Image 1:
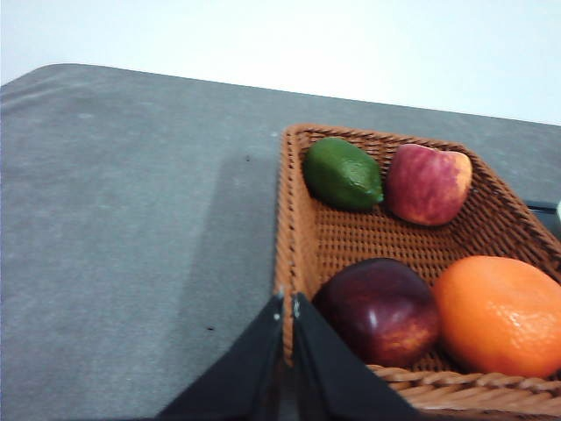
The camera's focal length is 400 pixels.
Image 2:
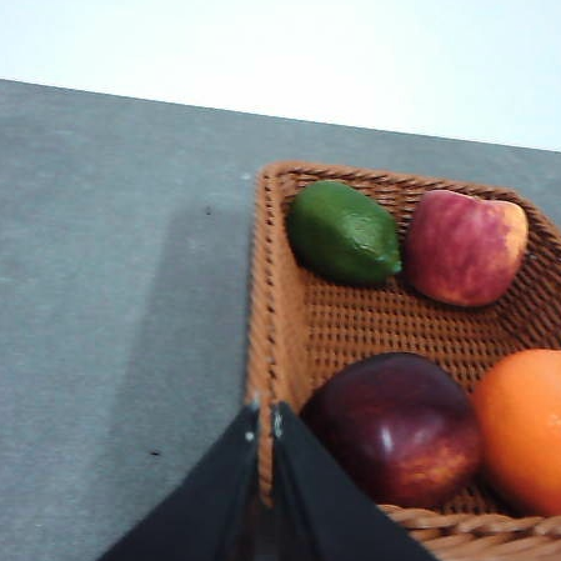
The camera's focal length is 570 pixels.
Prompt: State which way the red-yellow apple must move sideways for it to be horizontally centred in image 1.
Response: Left

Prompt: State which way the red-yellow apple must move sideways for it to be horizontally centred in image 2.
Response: Left

